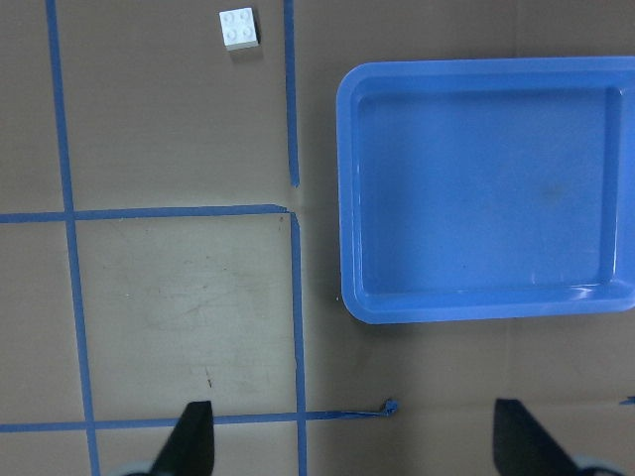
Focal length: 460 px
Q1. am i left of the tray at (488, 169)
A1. yep

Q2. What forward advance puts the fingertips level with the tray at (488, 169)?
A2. The tray at (488, 169) is 0.339 m ahead.

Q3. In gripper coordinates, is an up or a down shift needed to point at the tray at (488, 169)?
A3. It's up.

